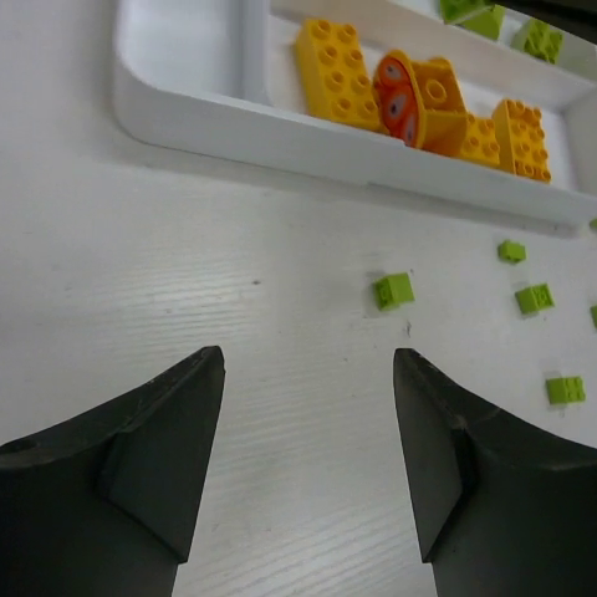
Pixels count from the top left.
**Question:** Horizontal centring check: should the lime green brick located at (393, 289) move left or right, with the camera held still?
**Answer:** left

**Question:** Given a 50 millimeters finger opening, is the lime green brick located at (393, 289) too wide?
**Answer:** Nope.

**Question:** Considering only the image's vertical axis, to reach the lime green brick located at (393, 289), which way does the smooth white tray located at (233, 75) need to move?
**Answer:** down

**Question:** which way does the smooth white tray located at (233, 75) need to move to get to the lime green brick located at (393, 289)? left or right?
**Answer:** right

